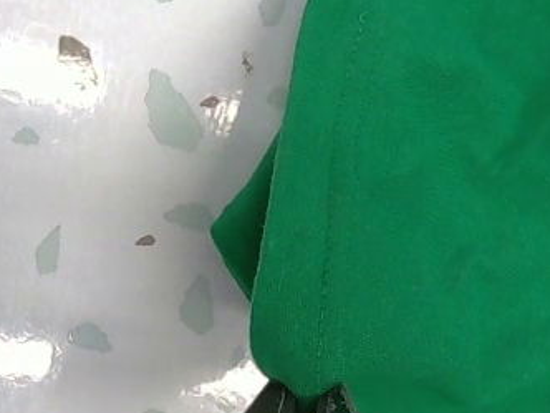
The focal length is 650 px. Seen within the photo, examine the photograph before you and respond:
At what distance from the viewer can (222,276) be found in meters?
0.19

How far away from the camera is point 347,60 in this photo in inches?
7.25

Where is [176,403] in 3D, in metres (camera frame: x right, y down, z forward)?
(-0.029, 0.058, 0.190)

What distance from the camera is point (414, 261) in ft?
0.62

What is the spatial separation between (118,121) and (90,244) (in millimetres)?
34

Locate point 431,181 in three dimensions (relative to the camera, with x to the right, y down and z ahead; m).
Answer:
(0.047, -0.007, 0.192)

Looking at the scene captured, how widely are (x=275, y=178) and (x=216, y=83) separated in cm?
3.3

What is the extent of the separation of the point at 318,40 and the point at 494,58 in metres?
0.06

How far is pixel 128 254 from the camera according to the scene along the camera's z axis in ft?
0.60

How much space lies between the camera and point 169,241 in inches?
7.31

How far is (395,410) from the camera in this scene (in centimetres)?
19.0

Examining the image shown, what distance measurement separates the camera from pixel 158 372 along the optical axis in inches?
7.40

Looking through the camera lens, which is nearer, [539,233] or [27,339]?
[27,339]

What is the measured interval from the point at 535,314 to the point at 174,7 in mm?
142

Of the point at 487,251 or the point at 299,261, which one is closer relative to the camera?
the point at 299,261

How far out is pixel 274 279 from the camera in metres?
0.17
